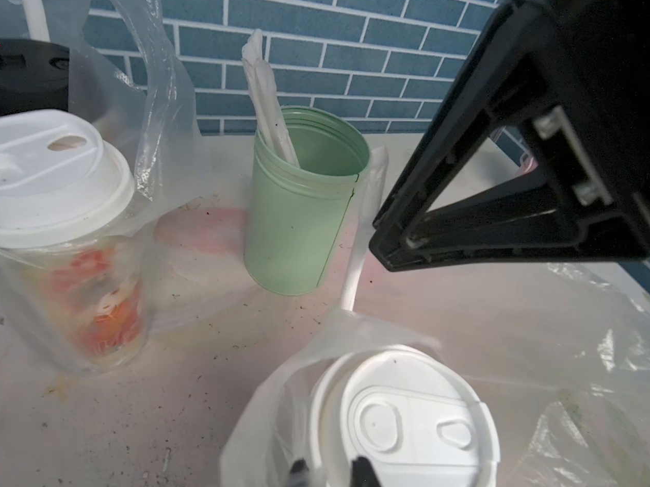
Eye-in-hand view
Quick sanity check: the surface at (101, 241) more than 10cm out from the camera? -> yes
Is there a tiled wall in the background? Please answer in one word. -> Yes
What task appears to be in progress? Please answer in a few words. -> Possibly handling or tidying up takeaway drinks.
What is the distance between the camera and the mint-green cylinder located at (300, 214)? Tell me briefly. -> Close to 32.4cm.
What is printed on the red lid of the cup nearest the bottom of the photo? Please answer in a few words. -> That lid is white, not red.
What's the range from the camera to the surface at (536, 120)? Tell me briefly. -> About 8.6cm.
